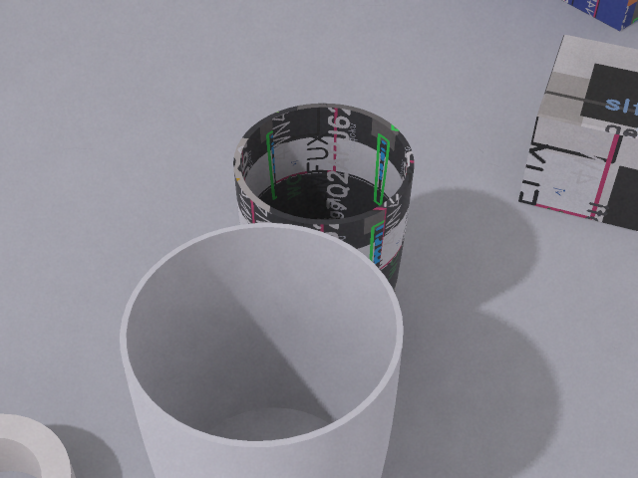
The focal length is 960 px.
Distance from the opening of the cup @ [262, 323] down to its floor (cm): 8
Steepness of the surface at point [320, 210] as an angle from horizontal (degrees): 87
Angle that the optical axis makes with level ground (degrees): 47
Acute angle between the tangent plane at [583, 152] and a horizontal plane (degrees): 90
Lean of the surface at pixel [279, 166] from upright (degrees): 2
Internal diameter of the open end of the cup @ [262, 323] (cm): 6
